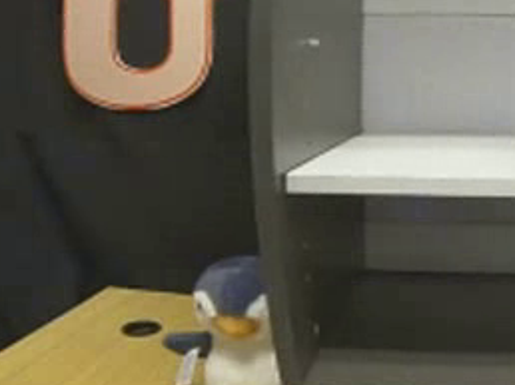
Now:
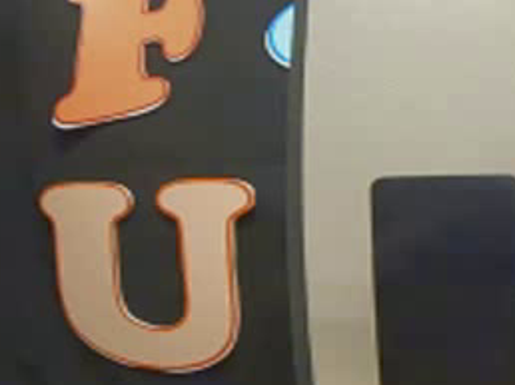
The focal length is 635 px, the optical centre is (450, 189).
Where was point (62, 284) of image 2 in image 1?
[66, 45]
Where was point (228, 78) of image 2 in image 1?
out of view
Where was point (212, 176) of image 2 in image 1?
out of view
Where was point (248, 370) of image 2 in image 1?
[215, 97]
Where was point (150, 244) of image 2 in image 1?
[144, 3]
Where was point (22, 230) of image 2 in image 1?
[34, 10]
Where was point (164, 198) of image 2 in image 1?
out of view
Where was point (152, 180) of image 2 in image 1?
out of view
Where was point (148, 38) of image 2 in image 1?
out of view
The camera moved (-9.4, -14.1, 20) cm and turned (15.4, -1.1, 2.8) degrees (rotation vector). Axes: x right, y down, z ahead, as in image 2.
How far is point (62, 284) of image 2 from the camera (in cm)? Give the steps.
Same point in image 1: (66, 45)
Lens distortion: too large to triangulate
Depth by eye ≈ 85.3 cm
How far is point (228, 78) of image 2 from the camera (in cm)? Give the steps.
Same point in image 1: out of view, so can't triangulate
Depth by eye ≈ 86.7 cm
